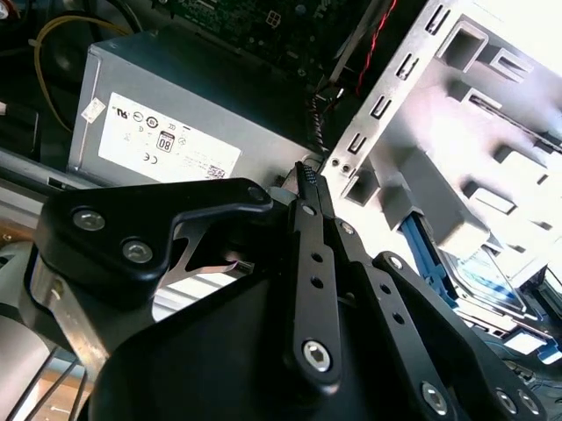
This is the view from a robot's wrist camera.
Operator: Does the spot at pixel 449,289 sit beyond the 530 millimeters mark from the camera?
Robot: No.
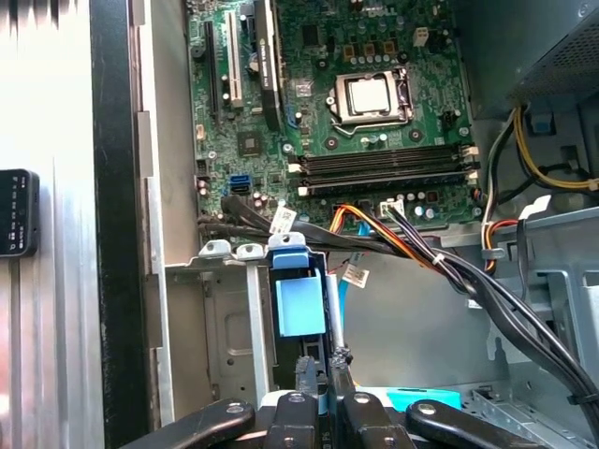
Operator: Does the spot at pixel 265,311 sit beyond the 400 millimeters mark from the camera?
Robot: No.
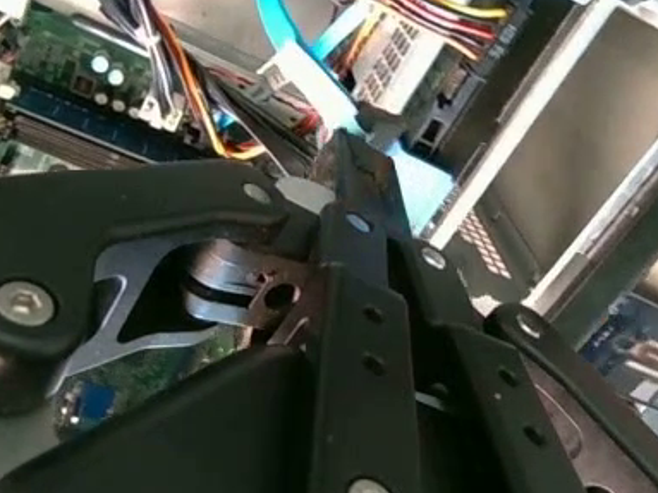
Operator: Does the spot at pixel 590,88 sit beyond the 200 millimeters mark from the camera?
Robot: Yes.
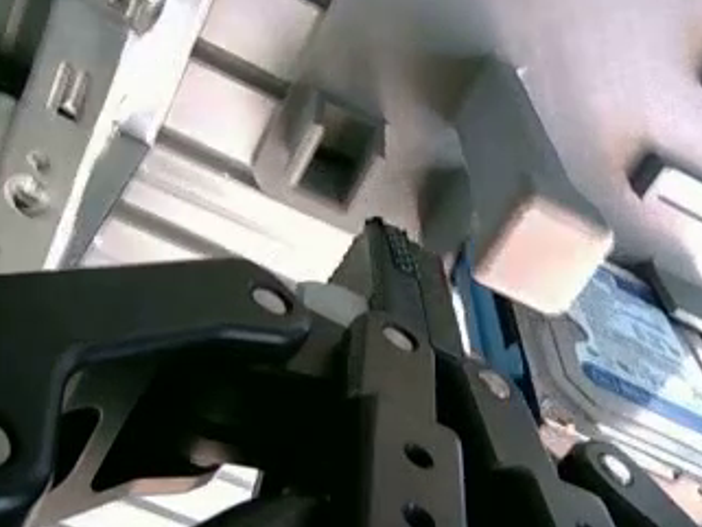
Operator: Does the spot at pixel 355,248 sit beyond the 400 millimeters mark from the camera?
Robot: No.
